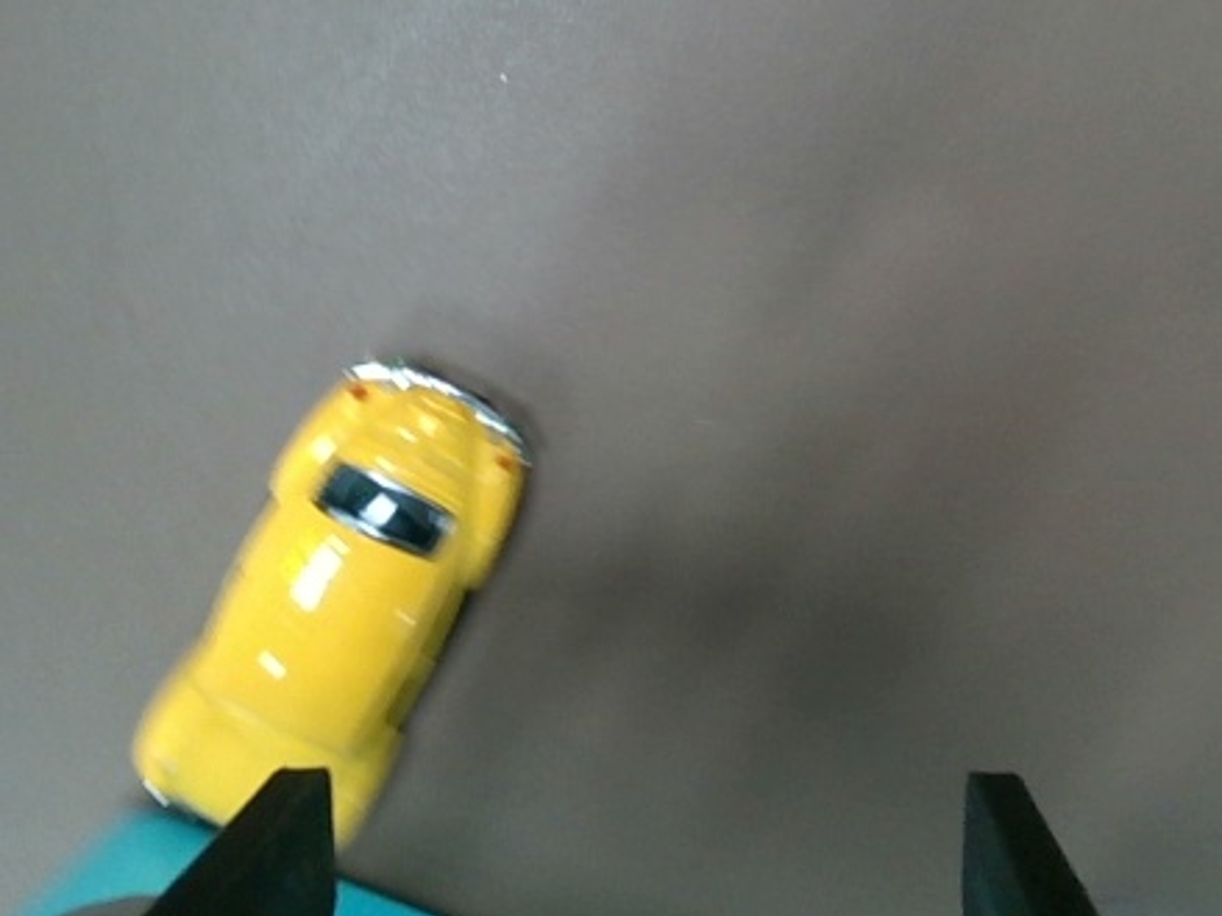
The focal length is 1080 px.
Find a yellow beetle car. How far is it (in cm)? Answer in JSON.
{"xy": [399, 477], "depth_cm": 21.3}
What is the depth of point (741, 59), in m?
0.228
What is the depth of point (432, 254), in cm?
23.0
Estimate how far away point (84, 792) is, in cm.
24.3
